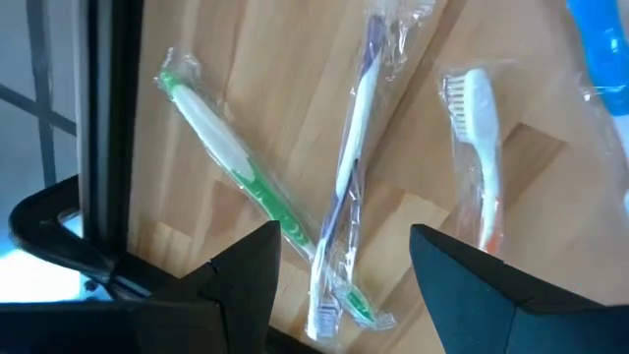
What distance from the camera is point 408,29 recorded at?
5.13 inches

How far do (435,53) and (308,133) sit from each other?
0.069 meters

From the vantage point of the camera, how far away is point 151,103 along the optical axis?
181 mm

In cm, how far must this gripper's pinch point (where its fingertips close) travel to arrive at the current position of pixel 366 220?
6.9

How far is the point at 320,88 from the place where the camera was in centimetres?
15.1

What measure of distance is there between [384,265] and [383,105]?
93 mm

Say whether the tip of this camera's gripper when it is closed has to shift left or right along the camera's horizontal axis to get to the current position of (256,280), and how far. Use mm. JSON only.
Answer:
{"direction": "left", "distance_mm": 25}

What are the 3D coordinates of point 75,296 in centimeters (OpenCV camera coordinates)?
(-20.0, 9.6, 26.0)

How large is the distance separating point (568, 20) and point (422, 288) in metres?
0.110

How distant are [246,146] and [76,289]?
0.202 meters

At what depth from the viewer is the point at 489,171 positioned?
14.0cm

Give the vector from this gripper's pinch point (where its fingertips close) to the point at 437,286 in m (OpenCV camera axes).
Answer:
(0.023, 0.010, -0.023)

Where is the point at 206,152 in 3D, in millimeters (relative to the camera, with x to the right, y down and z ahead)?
(-64, -16, 186)

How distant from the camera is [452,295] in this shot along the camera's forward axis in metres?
0.079

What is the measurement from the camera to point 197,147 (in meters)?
0.186

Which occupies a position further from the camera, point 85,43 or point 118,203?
point 118,203

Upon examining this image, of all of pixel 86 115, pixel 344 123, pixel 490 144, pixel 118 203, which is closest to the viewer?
pixel 490 144

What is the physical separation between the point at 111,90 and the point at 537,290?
7.87 inches

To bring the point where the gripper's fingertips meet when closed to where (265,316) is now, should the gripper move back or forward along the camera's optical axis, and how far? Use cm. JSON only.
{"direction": "back", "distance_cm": 2.2}

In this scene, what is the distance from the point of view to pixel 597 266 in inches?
5.86

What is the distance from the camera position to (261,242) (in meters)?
0.088

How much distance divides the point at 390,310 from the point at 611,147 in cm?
14.0

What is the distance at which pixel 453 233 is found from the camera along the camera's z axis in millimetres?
161

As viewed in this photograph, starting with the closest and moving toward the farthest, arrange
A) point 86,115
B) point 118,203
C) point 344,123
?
point 344,123, point 86,115, point 118,203

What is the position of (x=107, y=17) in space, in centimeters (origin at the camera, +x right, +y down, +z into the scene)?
(-10.2, -7.9, 15.2)

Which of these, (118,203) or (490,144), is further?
(118,203)
